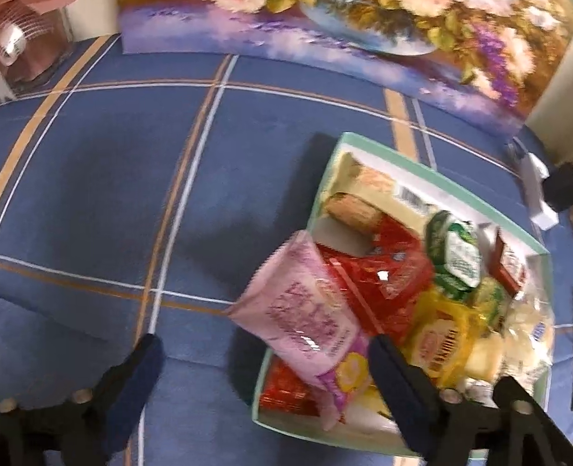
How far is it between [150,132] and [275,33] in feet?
0.62

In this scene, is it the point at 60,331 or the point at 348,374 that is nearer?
the point at 348,374

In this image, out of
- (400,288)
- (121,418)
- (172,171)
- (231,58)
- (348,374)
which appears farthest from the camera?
(231,58)

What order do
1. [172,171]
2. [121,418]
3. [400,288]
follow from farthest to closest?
[172,171]
[400,288]
[121,418]

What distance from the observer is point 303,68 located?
1.030 ft

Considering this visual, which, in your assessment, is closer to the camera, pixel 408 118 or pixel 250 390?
pixel 250 390

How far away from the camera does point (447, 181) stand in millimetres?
237

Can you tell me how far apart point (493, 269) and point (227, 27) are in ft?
1.27

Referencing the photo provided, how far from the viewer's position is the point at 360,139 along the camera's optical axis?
23.4cm

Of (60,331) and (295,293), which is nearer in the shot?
(295,293)

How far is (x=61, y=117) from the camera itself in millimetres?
237

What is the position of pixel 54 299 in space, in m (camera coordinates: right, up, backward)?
(-0.181, -0.048, -0.165)

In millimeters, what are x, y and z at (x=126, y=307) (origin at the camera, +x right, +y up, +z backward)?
(-114, -52, -176)

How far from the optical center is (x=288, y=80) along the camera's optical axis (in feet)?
0.98

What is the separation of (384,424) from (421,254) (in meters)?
0.13

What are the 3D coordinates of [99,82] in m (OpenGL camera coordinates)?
(-0.225, 0.196, -0.265)

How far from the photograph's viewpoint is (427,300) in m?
0.18

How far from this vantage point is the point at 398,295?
0.505 ft

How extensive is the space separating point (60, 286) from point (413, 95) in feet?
1.46

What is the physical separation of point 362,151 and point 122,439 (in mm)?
255

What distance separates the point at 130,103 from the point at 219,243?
19.5 centimetres

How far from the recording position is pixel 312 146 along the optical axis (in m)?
0.26

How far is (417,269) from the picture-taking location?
0.510 ft
